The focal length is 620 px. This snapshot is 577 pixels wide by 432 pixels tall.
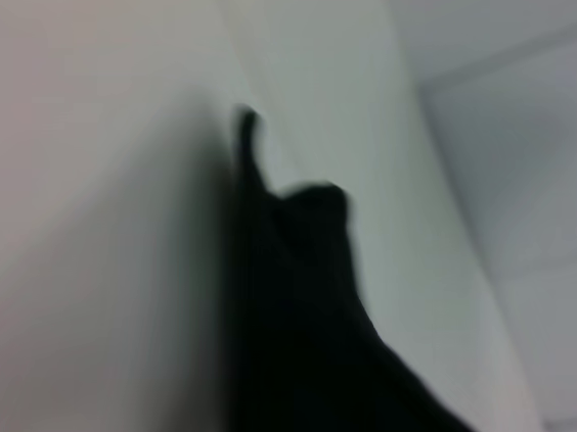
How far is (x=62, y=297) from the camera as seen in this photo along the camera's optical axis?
17.8 centimetres

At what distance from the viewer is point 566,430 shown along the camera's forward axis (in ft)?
3.957

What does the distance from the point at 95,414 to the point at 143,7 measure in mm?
171

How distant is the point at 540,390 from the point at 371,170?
827 mm

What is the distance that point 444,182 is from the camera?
89.6 cm

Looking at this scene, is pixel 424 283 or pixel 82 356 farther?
pixel 424 283

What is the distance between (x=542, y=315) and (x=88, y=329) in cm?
103.6

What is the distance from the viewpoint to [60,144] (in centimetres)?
19.5

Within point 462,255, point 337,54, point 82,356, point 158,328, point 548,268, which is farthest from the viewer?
point 548,268

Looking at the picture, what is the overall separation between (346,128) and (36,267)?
36.0cm

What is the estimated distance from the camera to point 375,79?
26.11 inches

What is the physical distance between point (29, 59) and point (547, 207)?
91.8cm

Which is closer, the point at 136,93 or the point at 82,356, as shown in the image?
the point at 82,356

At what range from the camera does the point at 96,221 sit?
0.656ft

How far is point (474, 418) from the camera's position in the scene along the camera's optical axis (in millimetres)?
635

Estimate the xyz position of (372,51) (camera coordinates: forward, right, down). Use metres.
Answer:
(0.690, 0.093, -0.181)

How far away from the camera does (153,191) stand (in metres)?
0.234

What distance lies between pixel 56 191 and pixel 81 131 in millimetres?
28

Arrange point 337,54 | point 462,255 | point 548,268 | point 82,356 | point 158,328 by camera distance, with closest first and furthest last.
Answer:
1. point 82,356
2. point 158,328
3. point 337,54
4. point 462,255
5. point 548,268

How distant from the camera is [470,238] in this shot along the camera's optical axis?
37.84 inches

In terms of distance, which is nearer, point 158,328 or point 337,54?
point 158,328

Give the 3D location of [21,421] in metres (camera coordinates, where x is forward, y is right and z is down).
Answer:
(0.155, -0.066, 0.051)

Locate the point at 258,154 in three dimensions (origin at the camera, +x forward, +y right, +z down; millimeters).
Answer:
(331, -16, -33)
